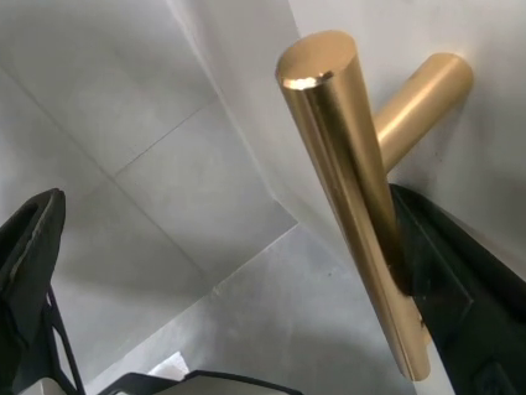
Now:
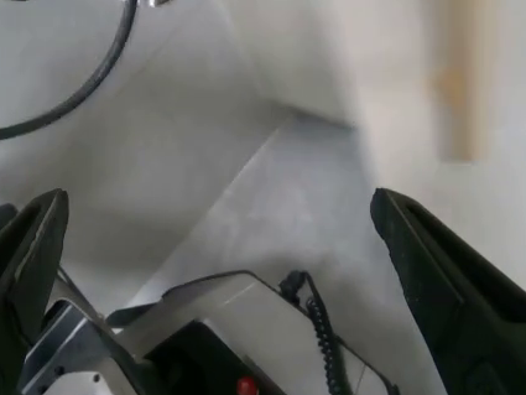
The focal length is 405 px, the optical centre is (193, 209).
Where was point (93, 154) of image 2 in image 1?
[107, 233]
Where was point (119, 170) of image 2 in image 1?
[136, 250]
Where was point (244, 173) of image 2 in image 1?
[281, 266]
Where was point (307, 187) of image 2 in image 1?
[350, 313]
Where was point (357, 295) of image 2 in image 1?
out of view
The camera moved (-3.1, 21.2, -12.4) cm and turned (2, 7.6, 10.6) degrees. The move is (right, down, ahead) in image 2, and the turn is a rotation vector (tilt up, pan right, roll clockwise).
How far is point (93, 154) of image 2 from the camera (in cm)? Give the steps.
Same point in image 1: (107, 233)
Lens distortion: small
Corrected for the turn = (107, 233) rotated by (-2, -7.6, -10.6) degrees = (56, 269)
Parallax in y = 269 - 154 = 115 px
Pixels from centre = 269 - 209 = 60 px
Depth = (focal length * move down - pixels from centre * move ahead) / parallax = (405 * 21.2 - 60 * (-12.4)) / 115 = (8586 - (-744)) / 115 = 9330 / 115 = 81.1 cm
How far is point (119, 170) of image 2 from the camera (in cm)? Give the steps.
Same point in image 1: (136, 250)
Lens distortion: small
Corrected for the turn = (136, 250) rotated by (-2, -7.6, -10.6) degrees = (90, 281)
Parallax in y = 281 - 170 = 111 px
Pixels from centre = 281 - 209 = 72 px
Depth = (focal length * move down - pixels from centre * move ahead) / parallax = (405 * 21.2 - 72 * (-12.4)) / 111 = (8586 - (-892.8)) / 111 = 9478.8 / 111 = 85.4 cm
